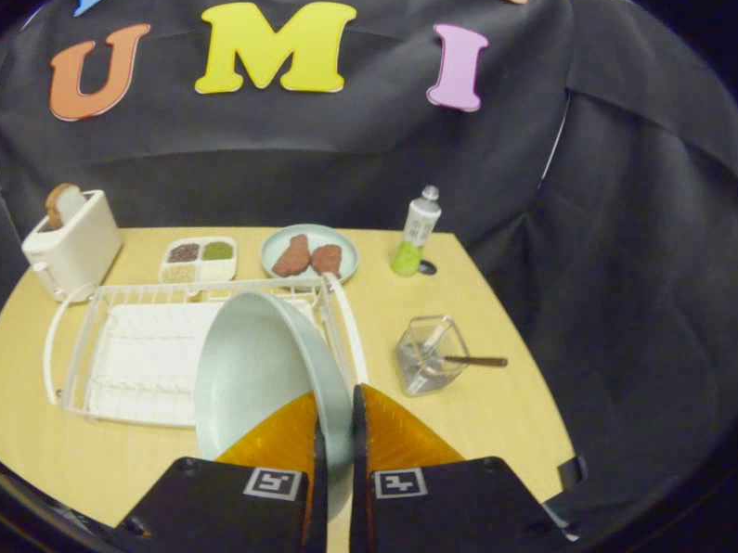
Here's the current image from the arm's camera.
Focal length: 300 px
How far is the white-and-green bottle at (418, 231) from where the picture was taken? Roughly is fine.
56cm

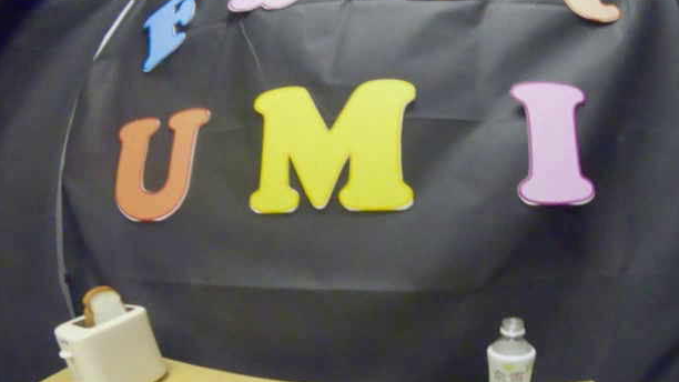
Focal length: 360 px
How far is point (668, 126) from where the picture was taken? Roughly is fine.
54cm

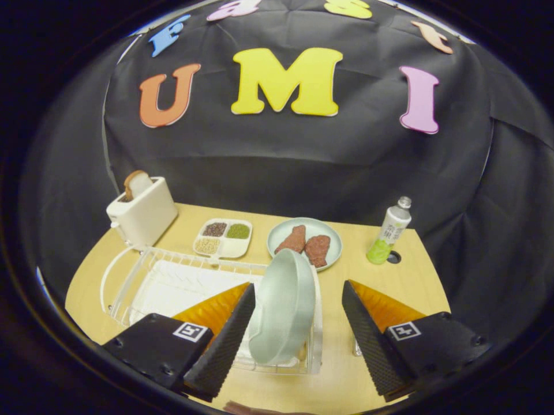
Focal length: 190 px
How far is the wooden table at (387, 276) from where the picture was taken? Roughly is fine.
38cm

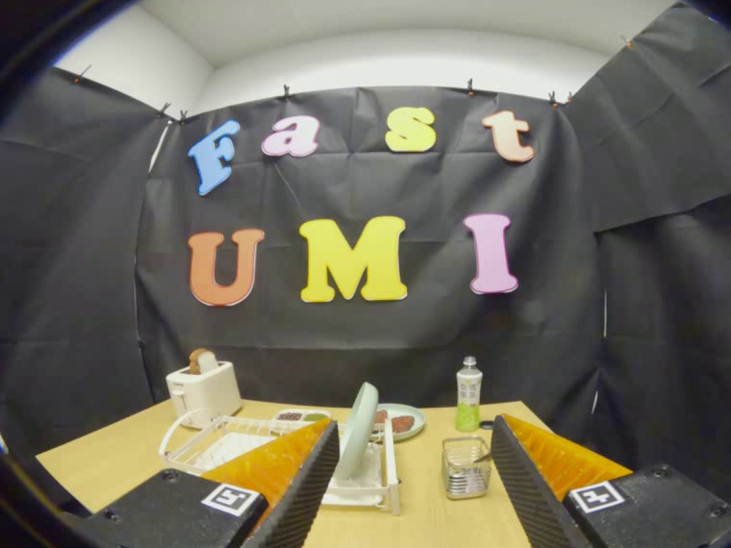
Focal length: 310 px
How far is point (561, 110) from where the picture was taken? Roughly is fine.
99cm

